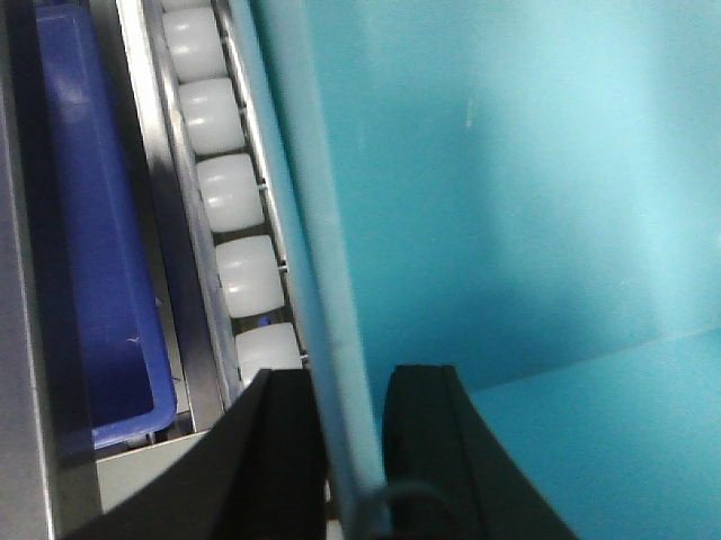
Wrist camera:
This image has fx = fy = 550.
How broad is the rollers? ~1 inch
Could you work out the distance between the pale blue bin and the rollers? ~5 inches
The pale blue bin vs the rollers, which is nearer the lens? The pale blue bin
